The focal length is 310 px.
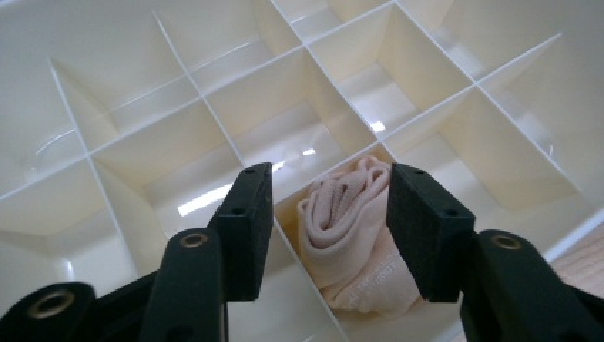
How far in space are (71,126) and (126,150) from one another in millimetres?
73

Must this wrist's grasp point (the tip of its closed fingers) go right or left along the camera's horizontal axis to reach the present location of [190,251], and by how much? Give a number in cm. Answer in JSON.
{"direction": "left", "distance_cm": 3.2}

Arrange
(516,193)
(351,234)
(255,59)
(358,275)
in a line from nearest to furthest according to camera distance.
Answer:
(351,234)
(358,275)
(516,193)
(255,59)

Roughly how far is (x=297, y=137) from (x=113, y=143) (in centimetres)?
9.6

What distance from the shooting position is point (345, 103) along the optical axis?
5.77 inches

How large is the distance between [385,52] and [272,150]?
0.094m

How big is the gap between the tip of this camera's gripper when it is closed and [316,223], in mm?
13

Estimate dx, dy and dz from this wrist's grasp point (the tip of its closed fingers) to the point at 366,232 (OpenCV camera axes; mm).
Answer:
(17, 17, 12)

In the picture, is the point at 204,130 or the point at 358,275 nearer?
the point at 358,275

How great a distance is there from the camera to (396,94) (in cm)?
19.8

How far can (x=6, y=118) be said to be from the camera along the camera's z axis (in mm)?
165

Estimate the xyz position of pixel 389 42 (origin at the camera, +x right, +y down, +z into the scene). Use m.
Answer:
(0.053, -0.078, 0.185)

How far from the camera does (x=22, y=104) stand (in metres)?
0.164

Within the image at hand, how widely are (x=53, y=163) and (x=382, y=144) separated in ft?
0.624

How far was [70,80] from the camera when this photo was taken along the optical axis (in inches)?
6.47

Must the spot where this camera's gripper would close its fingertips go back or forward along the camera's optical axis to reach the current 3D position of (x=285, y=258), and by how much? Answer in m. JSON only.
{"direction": "forward", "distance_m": 0.053}

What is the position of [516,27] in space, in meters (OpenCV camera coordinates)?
(0.121, -0.081, 0.173)

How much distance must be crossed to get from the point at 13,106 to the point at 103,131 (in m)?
0.045

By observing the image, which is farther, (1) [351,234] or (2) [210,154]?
(2) [210,154]

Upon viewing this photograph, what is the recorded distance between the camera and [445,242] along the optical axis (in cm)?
6.8

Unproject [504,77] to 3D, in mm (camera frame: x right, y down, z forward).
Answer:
(110, -51, 167)

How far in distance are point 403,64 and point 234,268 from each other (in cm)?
16.1

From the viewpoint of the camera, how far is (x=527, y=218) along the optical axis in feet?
0.477

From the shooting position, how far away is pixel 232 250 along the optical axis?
0.238 feet

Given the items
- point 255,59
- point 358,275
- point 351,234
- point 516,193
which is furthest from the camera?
point 255,59

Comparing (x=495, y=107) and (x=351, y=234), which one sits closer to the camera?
(x=351, y=234)

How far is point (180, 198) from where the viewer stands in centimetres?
17.6
